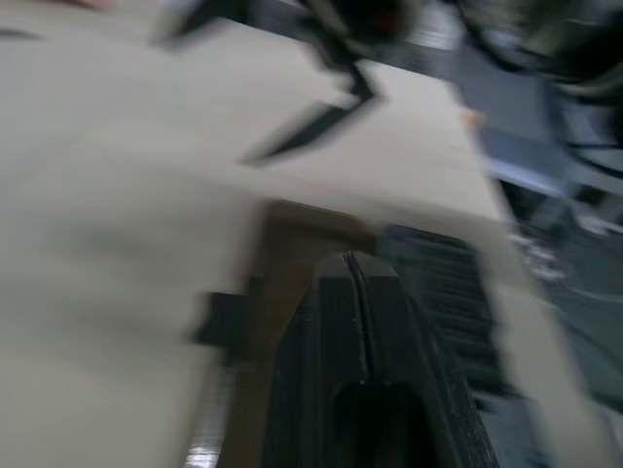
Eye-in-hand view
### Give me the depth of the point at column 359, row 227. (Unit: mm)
About 289 mm.

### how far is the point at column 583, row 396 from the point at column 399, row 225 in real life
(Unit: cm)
Around 15.6 cm.

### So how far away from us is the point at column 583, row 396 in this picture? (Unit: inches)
9.0 in from the camera.

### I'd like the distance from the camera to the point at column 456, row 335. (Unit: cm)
Roughly 22.5 cm from the viewpoint.

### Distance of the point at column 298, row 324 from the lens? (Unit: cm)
Roughly 6.8 cm.

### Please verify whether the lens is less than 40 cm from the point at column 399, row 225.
yes

